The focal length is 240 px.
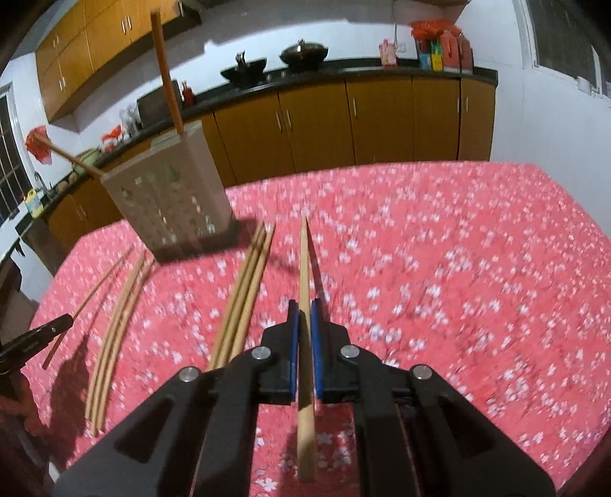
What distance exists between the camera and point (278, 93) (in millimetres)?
1061

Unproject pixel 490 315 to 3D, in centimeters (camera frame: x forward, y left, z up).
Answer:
(14.7, -15.7, -5.5)

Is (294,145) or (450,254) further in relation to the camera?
(294,145)

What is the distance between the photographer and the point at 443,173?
12.70 inches

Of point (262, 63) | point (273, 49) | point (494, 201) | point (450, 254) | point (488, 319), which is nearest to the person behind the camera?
point (488, 319)

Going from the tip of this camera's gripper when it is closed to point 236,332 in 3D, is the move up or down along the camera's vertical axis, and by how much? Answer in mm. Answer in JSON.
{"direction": "down", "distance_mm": 35}

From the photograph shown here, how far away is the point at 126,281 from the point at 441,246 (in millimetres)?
406

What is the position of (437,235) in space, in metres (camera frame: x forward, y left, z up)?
(0.228, -0.146, 0.016)

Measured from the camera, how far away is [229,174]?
1368 millimetres

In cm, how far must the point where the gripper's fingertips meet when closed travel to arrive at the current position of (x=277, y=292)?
8.7

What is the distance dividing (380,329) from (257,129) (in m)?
1.31

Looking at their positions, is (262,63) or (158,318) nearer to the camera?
(158,318)

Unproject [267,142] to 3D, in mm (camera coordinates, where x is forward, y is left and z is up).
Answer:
(1252, 215, 623)

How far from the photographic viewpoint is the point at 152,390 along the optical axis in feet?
0.49

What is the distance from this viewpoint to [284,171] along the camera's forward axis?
4.570ft

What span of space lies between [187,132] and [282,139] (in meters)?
1.19

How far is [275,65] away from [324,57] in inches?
16.65

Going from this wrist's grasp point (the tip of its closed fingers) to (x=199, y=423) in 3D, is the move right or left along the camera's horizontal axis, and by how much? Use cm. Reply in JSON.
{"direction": "left", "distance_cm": 3.1}

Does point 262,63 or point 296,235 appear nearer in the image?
point 296,235

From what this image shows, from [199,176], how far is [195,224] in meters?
0.06

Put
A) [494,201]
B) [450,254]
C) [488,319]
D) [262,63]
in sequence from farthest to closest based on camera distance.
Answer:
[262,63], [494,201], [450,254], [488,319]

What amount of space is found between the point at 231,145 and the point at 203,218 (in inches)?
46.92

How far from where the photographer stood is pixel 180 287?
0.780ft

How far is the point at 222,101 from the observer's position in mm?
1051

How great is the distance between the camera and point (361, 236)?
247 mm

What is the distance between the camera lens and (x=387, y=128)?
122.2 cm

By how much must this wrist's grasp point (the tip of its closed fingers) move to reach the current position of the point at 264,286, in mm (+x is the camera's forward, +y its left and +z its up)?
(91, 39, 1)
